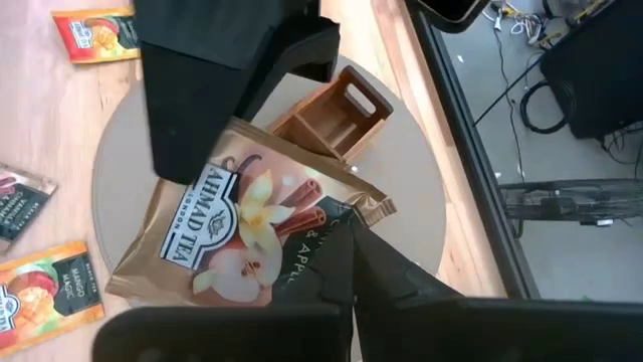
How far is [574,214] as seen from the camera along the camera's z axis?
1.15 meters

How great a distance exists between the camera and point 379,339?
0.07 meters

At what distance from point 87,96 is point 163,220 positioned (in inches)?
11.10

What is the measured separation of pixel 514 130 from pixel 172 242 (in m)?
2.07

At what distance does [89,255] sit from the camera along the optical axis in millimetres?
267

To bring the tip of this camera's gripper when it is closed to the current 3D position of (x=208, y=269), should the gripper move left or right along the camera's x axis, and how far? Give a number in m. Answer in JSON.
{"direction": "left", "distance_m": 0.047}

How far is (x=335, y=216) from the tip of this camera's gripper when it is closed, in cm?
0.9

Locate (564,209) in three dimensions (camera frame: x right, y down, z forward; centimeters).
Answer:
(89.8, 9.6, 117.8)

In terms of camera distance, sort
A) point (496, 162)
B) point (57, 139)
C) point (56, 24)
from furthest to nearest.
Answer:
1. point (496, 162)
2. point (56, 24)
3. point (57, 139)

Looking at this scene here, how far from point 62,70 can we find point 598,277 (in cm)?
217.7

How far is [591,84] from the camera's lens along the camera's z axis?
68.10 inches

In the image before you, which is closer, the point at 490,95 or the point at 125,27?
the point at 125,27

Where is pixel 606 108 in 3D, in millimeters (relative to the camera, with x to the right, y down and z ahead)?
(1559, -406, 1745)

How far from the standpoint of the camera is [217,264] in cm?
10.9

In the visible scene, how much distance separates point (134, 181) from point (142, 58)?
0.25m

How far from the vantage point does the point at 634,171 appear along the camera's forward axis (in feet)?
6.64

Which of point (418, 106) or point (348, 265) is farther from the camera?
point (418, 106)

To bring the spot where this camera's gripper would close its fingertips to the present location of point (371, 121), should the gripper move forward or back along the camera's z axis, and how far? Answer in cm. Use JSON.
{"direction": "forward", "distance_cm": 25.9}

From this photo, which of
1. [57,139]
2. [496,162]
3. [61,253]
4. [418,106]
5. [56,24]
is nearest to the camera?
[61,253]

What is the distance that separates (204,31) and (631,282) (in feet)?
7.73

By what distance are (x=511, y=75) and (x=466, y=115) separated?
1892mm

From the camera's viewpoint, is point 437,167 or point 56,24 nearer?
point 56,24

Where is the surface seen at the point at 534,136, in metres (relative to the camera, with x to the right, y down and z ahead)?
(1.231, -0.267, 1.836)

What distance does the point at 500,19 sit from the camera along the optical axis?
213.5 centimetres

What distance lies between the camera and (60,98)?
0.30 m

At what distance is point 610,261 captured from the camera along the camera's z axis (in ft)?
5.49

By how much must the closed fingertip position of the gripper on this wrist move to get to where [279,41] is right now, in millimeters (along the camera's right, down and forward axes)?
(-24, -69, 7)
